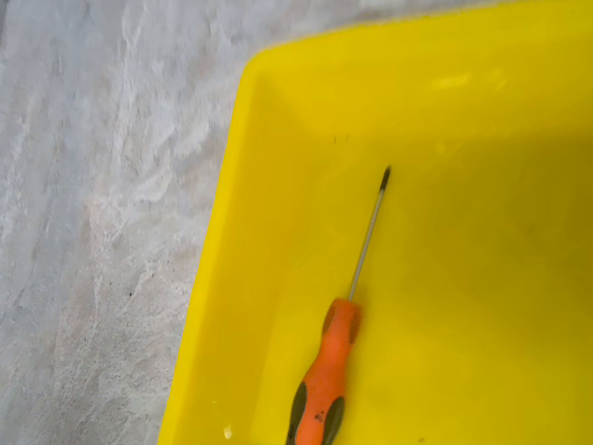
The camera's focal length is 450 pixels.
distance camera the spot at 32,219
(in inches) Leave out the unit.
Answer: 17.6
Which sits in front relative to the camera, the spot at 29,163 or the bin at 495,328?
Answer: bin at 495,328
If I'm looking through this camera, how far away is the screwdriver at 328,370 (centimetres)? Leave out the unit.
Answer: 23.3
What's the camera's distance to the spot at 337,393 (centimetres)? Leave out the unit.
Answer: 23.1
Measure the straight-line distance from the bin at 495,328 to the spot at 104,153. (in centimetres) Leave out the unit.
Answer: 35.2
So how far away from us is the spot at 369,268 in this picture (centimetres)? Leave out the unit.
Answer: 25.3
